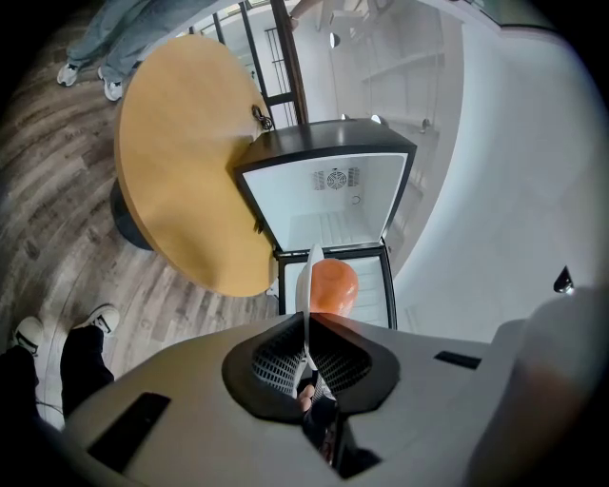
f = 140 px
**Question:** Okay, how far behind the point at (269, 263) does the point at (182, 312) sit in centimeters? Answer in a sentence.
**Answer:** Depth difference is 16.5 cm.

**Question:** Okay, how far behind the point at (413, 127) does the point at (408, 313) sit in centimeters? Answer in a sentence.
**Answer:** Depth difference is 137.1 cm.

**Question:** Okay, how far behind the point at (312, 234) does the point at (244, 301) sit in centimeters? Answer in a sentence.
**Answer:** Depth difference is 90.9 cm.

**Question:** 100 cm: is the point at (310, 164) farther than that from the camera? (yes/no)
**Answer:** no

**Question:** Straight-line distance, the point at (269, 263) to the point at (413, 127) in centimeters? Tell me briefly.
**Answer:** Roughly 377.6 cm in a straight line.

